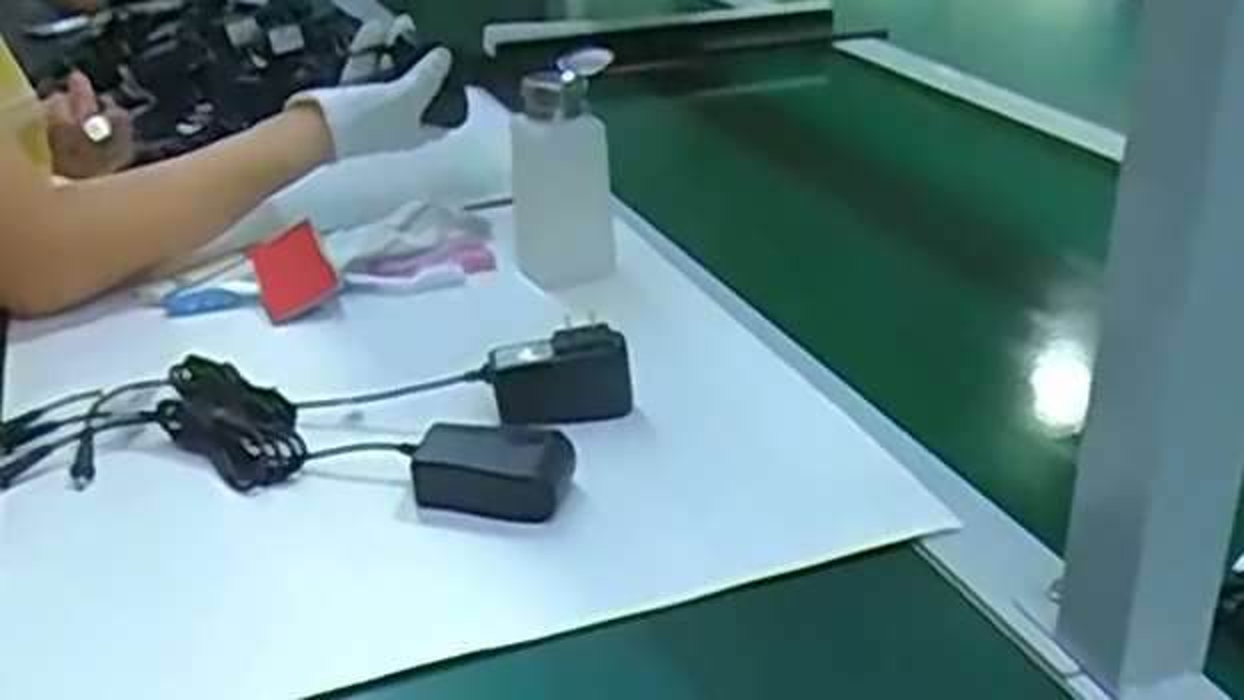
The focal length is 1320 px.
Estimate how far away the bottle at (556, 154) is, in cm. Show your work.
Opposite edges: (564, 54), (565, 288)
Actual span ≈ 15.4 cm
Span in pixels = √((565 - 564)² + (288 - 54)²) = 234 px
Distance = focal length · actual span / span in pixels = 1320 · 15.4 / 234 = 86.9 cm
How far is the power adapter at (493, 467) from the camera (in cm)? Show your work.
Opposite edges: (410, 462), (573, 474)
Actual span ≈ 7.8 cm
Span in pixels = √((573 - 410)² + (474 - 462)²) = 163 px
Distance = focal length · actual span / span in pixels = 1320 · 7.8 / 163 = 63.2 cm
